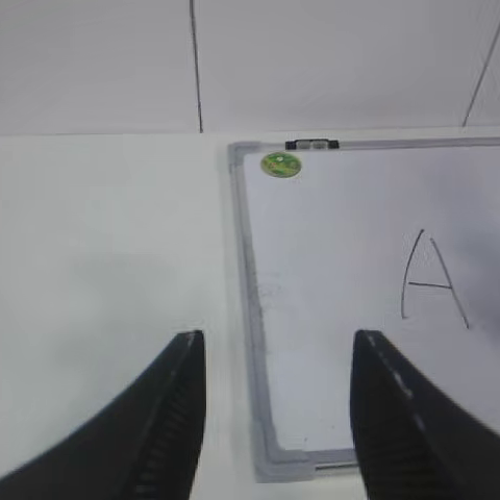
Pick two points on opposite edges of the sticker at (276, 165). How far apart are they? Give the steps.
Actual size ≈ 5.2 cm
Endpoints: (261, 165), (300, 165)
Apparent size = 300 - 261 = 39 px
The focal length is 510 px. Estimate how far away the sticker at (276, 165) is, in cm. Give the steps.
Distance = focal length · actual size / apparent size = 510 · 5.2 / 39 = 68.0 cm
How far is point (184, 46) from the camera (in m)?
0.661
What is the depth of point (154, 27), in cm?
64.0
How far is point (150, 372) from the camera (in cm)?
9.5
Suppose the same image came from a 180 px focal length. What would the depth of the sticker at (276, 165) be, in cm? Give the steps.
Distance = focal length · actual size / apparent size = 180 · 5.2 / 39 = 24.0 cm
